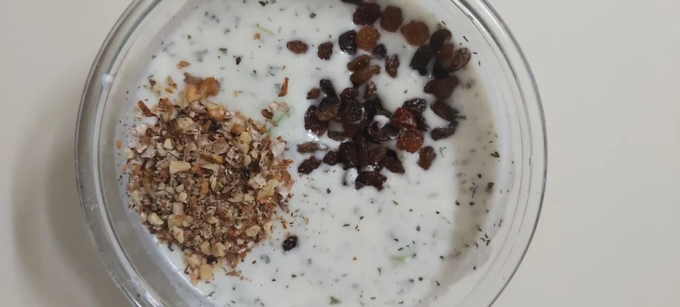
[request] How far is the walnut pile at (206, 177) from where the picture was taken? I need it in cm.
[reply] Depth: 24.2 cm.
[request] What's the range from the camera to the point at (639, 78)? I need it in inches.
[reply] About 10.1 in.
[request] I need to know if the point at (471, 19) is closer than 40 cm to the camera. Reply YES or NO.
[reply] YES
